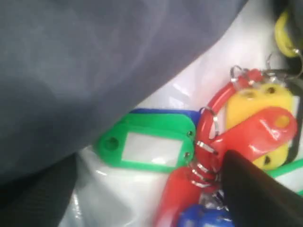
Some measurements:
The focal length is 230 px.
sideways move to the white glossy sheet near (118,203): 0.5 in left
